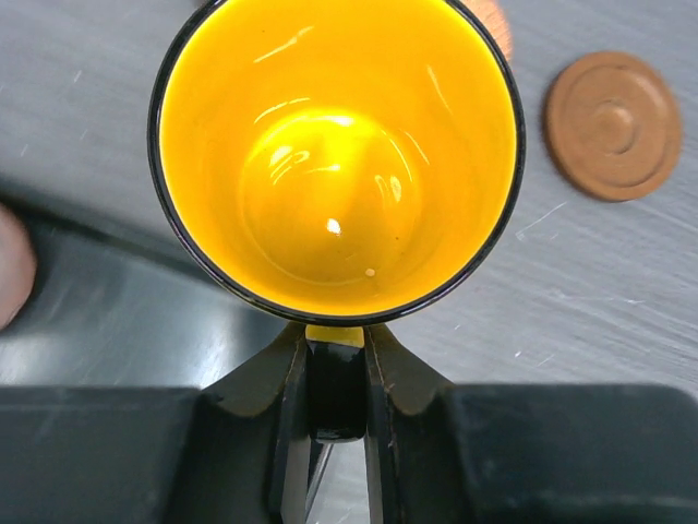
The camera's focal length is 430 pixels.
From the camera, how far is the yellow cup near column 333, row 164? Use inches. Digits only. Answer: 5.5
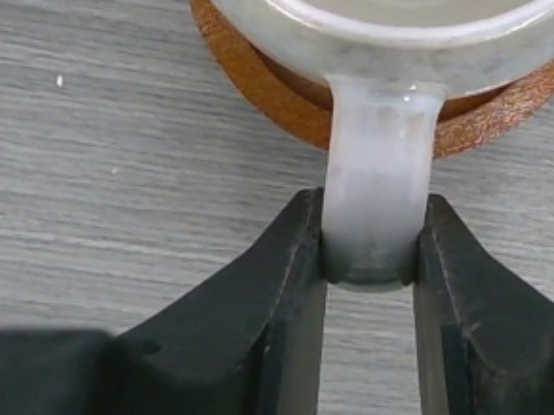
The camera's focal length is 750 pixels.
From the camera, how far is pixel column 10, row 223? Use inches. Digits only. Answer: 8.4
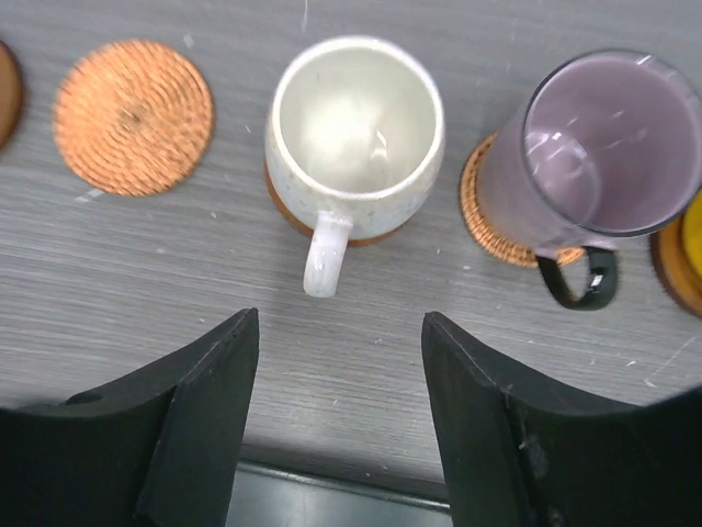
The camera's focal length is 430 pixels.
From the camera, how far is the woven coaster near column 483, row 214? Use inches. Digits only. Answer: 10.9
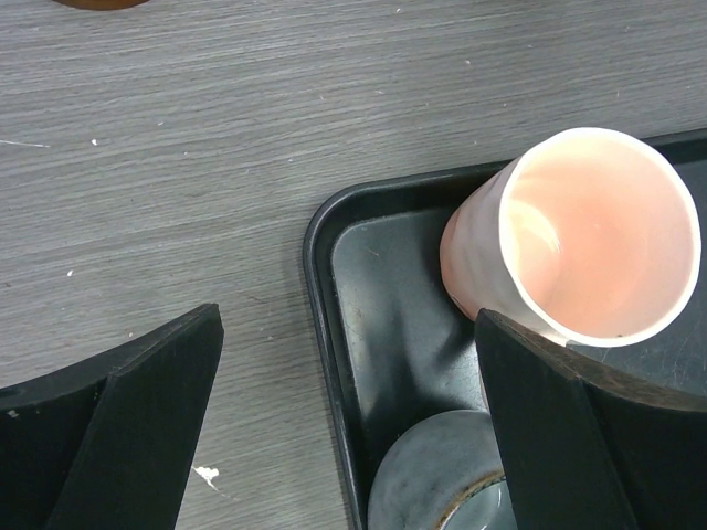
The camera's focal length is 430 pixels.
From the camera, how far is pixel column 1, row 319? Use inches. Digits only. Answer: 8.6
